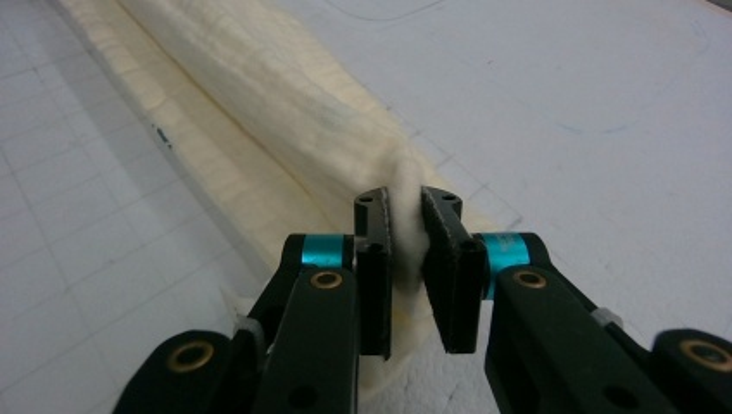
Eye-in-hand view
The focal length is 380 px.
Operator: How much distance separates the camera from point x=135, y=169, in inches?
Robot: 5.8
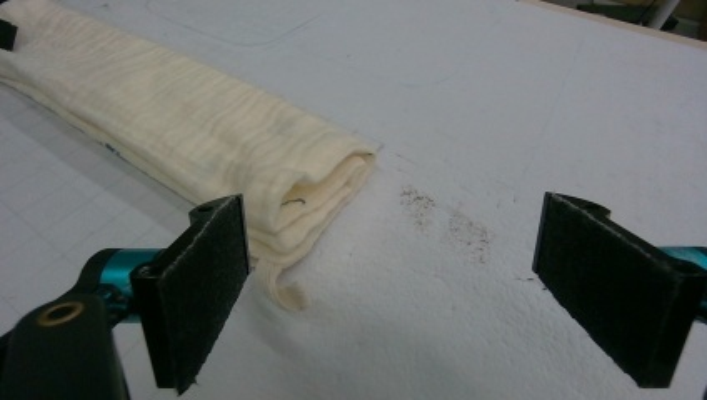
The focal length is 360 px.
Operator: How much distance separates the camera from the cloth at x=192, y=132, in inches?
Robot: 7.4
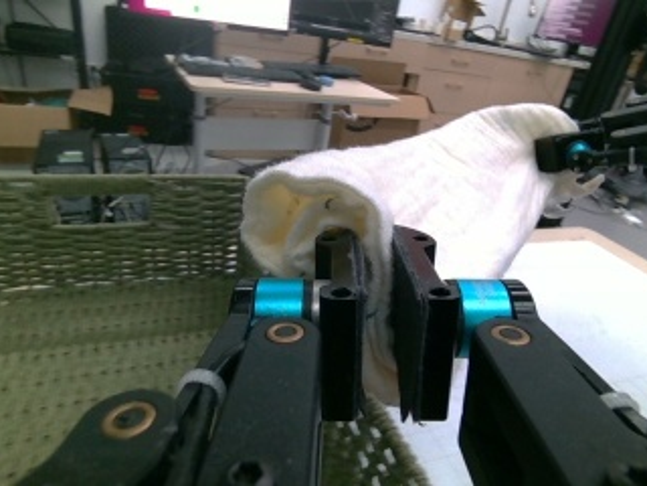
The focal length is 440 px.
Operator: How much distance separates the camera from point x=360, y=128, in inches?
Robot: 98.9
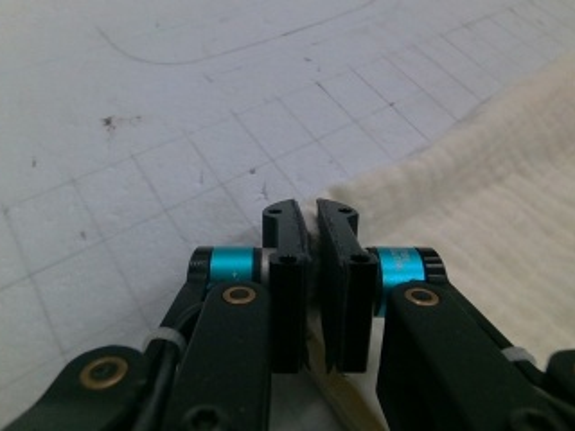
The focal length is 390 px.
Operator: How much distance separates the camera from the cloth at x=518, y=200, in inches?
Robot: 5.7
